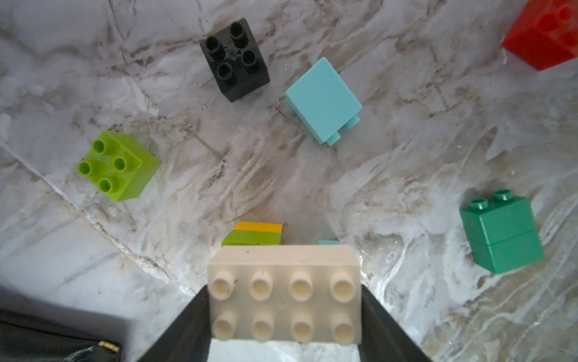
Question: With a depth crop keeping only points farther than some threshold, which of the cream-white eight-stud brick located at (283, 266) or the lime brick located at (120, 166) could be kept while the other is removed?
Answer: the lime brick

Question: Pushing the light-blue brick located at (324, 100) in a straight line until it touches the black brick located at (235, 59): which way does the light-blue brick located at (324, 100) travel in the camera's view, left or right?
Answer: left

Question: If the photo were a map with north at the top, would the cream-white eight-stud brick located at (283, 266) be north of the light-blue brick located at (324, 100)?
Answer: no

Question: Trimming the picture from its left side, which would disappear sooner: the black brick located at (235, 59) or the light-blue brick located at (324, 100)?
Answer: the black brick

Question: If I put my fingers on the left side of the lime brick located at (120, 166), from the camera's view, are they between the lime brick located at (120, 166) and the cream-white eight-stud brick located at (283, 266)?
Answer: no

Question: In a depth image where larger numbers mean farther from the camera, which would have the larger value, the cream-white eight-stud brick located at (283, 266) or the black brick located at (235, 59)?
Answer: the black brick

